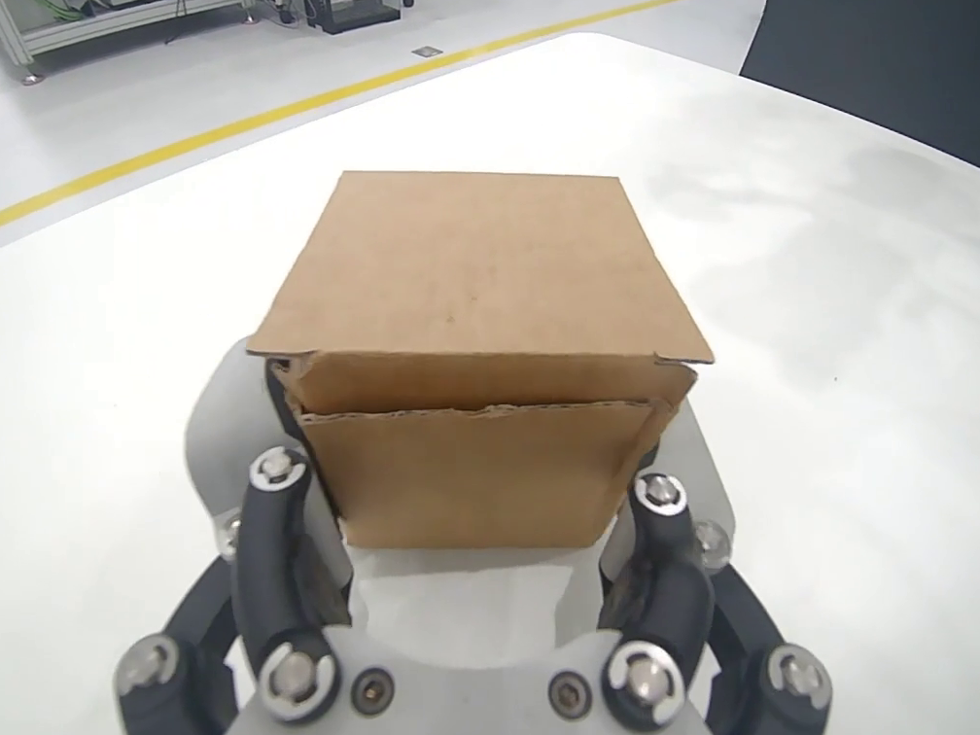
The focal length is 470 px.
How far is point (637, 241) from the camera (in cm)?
11.3
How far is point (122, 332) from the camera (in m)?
0.203
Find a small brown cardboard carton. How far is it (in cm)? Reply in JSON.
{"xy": [480, 350], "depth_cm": 8.5}
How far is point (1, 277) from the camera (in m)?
0.224
